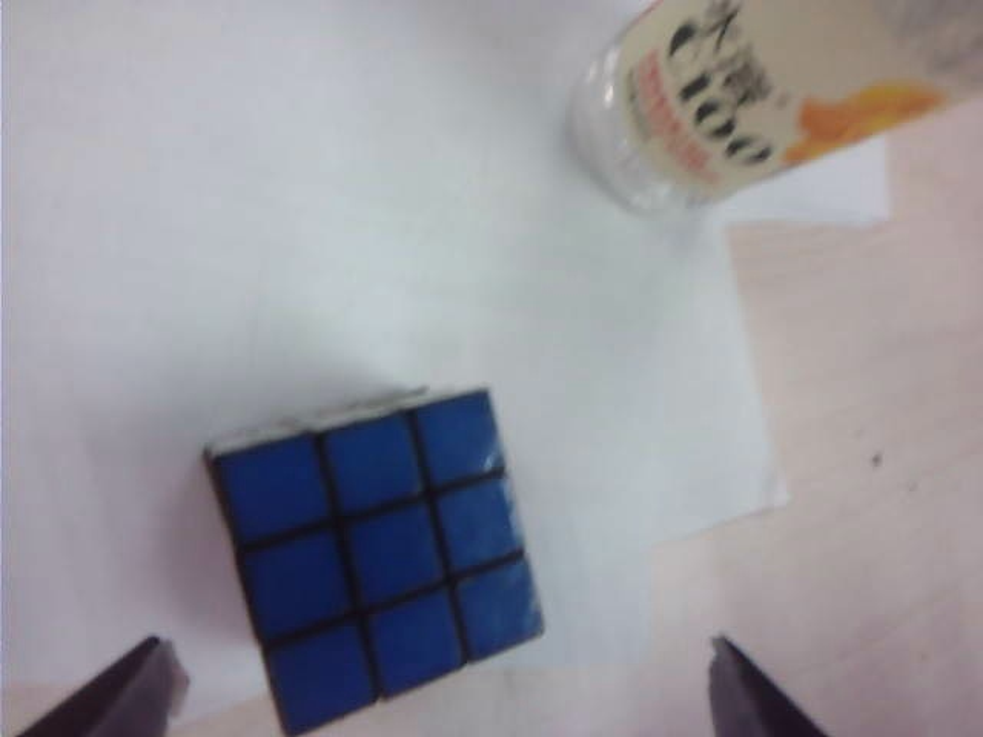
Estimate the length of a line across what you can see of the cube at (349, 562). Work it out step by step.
True size: about 5.5 cm
Opposite edges: (245, 591), (516, 518)
Size in the image = sqrt((516 - 245)^2 + (591 - 518)^2) = 281 px
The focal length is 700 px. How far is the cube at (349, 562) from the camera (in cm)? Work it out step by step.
Depth = focal length * true size / size in the image = 700 * 5.5 / 281 = 13.7 cm
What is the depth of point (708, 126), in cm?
18.3
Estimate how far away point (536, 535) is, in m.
0.216
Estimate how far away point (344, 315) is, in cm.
19.4
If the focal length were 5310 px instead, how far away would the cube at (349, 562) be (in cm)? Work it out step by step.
Depth = focal length * true size / size in the image = 5310 * 5.5 / 281 = 103.9 cm
